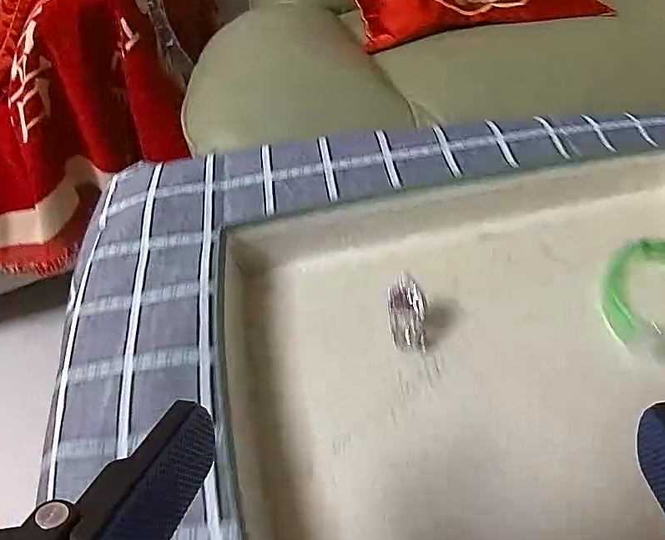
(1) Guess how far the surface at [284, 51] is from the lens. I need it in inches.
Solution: 24.0 inches
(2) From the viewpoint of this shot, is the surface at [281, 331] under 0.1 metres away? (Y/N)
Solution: N
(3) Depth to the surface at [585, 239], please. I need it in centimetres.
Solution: 25.4 centimetres
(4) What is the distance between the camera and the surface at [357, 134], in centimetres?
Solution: 34.7 centimetres
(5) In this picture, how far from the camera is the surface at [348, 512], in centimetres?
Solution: 18.0 centimetres
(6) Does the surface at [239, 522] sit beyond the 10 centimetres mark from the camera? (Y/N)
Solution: Y
